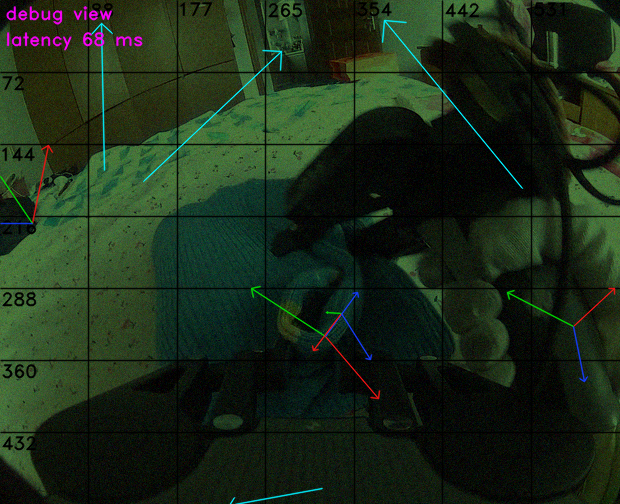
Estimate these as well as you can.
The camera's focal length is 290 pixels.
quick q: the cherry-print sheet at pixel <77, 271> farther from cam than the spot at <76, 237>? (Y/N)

N

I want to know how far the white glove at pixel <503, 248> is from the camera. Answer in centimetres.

8.4 cm

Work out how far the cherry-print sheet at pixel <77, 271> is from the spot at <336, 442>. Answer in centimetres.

43.6 cm

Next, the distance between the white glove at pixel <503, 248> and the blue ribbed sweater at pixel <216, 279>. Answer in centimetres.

16.8 cm

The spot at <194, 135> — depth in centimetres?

63.1 cm

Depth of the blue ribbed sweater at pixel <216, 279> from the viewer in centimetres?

18.9 cm

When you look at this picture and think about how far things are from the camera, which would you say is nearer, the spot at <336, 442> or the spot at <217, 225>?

the spot at <336, 442>

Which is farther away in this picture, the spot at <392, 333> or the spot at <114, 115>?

the spot at <114, 115>

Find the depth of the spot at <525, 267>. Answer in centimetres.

8.4 cm

